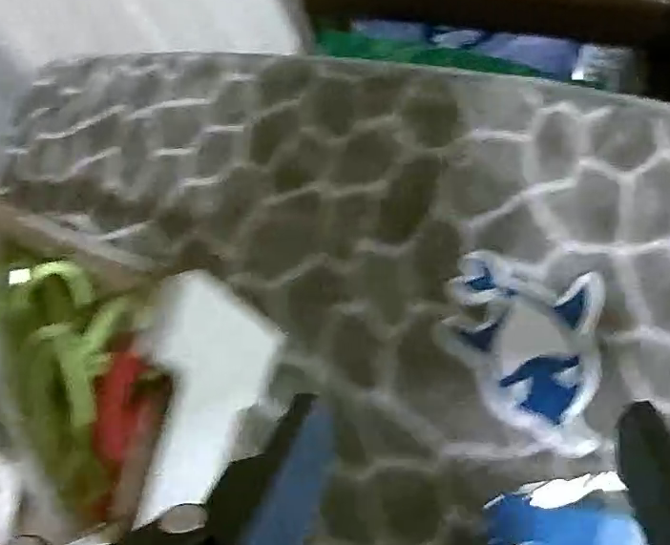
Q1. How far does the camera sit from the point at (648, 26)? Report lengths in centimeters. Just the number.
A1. 45.5

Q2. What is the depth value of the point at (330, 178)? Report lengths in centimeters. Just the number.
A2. 22.8

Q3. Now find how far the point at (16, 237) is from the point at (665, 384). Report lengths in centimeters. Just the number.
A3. 24.1

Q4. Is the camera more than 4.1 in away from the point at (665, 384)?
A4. yes

